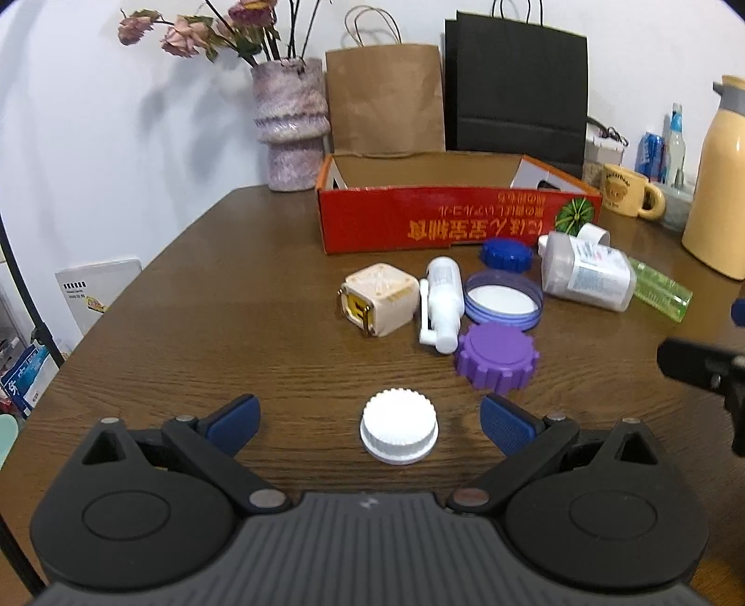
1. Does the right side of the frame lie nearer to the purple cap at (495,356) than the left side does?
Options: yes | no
yes
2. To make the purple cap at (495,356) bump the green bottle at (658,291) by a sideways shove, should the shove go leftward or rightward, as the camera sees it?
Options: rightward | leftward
rightward
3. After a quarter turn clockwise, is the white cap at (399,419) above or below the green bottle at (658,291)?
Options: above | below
above
